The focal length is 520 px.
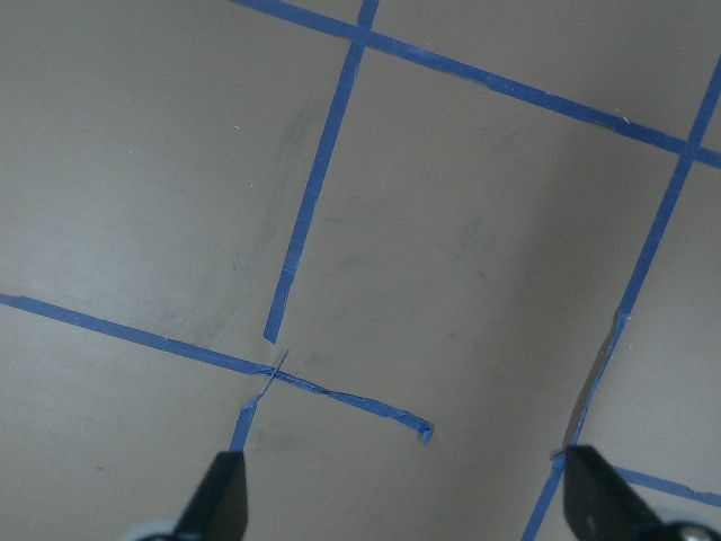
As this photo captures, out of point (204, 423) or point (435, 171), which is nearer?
point (435, 171)

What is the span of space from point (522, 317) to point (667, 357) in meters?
0.114

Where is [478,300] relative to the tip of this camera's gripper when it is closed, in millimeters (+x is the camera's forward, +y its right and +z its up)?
(210, 70, 38)

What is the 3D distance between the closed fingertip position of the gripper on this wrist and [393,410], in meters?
0.230

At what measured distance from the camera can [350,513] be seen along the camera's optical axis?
1.315 feet

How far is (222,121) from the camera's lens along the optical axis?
0.343 m

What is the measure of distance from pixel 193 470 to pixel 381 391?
0.153 metres

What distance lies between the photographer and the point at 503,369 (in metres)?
0.381

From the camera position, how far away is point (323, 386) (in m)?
0.380

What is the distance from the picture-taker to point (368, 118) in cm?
34.5

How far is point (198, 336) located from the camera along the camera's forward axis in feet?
1.217

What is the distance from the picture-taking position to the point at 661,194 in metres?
0.359

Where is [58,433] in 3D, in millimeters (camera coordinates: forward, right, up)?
(382, -223, -118)

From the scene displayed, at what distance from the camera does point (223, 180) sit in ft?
1.149

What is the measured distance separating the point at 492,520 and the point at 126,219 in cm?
35.0

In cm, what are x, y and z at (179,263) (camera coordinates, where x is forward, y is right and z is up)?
(36.0, -12.6, 0.7)

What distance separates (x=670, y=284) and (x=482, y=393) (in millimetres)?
155

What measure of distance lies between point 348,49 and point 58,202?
219 mm

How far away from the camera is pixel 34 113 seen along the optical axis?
33.9 cm

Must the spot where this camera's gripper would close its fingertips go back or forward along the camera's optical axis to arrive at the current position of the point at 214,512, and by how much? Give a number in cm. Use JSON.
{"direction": "back", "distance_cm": 4.5}

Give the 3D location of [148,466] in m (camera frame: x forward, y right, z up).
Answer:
(0.389, -0.159, -0.144)

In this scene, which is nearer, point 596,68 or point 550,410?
point 596,68

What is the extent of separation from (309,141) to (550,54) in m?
0.167

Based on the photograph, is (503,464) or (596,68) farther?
(503,464)

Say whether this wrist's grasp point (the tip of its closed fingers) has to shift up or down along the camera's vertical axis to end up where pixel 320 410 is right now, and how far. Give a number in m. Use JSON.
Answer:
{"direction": "down", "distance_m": 0.044}
